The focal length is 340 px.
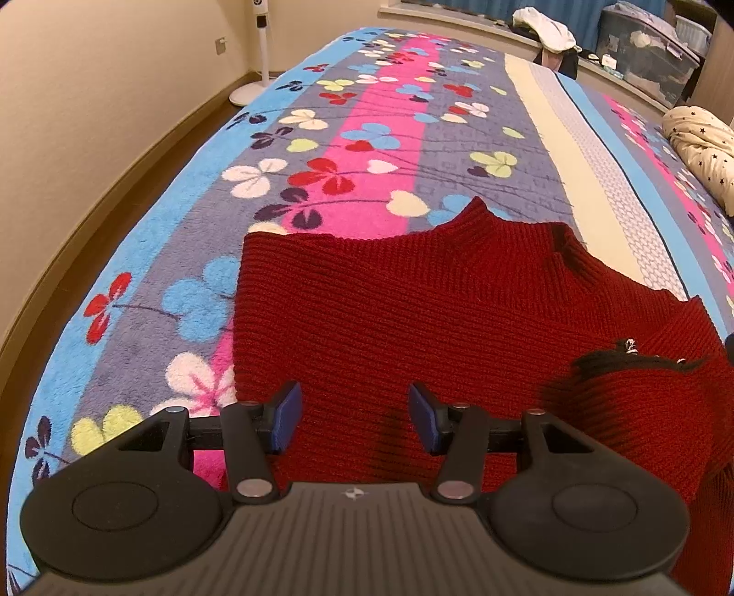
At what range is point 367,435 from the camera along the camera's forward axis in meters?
0.182

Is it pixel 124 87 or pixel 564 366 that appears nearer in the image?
pixel 564 366

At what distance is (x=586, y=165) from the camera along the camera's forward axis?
44.5cm

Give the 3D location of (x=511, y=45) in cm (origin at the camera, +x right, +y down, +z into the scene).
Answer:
(78.4, -133.4, 123.4)

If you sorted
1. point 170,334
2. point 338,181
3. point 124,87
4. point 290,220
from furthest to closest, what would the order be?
1. point 124,87
2. point 338,181
3. point 290,220
4. point 170,334

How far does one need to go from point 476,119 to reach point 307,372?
49.8cm

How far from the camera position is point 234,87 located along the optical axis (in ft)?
4.963

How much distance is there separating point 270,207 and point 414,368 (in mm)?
201

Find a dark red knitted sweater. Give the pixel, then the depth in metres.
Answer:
[413,312], 0.224 metres

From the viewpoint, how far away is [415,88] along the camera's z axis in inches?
21.20

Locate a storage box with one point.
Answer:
(651, 50)

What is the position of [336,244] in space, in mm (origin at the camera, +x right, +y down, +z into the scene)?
(-16, -44, 242)

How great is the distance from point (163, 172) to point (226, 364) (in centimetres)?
129.8

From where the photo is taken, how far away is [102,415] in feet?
0.581

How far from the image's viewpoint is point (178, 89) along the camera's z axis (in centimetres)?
112.3

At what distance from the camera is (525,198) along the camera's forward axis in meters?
0.355

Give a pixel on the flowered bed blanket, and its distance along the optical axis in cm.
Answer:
(358, 137), 39.8 cm

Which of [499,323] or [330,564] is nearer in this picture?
[330,564]

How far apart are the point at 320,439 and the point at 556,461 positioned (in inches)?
5.38

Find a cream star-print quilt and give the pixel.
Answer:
[702,142]

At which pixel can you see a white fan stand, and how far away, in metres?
(264,57), 1.395 metres

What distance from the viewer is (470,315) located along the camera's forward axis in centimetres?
23.0
